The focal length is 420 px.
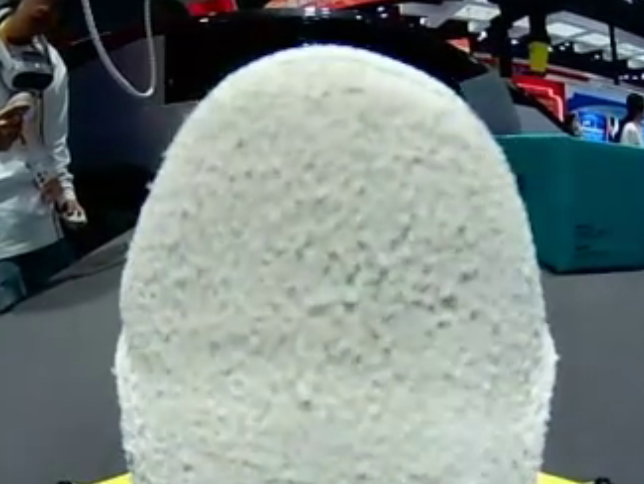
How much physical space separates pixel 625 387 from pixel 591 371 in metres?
0.03

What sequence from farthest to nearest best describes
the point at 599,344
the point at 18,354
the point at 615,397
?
the point at 18,354 > the point at 599,344 > the point at 615,397

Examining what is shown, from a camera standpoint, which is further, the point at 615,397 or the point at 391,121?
the point at 615,397

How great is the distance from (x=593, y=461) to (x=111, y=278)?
507 mm

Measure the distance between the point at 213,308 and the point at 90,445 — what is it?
0.18 metres

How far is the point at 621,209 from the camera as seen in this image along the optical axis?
36.4 centimetres

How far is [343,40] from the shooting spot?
2468 mm

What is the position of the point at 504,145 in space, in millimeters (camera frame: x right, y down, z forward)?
(221, -125, 475)

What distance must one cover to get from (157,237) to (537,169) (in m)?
0.44

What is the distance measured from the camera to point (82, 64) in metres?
2.35

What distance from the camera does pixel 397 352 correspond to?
0.159 feet

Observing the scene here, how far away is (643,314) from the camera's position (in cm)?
27.2

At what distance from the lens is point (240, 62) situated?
8.142 ft

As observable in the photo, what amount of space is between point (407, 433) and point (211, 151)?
44 millimetres

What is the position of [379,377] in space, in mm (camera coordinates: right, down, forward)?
(7, 16, 48)

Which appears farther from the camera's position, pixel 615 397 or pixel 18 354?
pixel 18 354

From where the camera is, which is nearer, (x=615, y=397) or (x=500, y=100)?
(x=615, y=397)

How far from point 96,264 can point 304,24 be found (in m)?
2.36

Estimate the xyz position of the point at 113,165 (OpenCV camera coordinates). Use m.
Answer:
(-1.324, -0.533, 2.446)

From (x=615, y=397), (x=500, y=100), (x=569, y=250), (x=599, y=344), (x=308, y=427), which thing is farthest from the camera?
(x=500, y=100)

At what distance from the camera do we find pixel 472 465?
4.6 cm

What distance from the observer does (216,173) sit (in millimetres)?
53

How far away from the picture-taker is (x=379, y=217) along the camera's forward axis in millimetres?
51
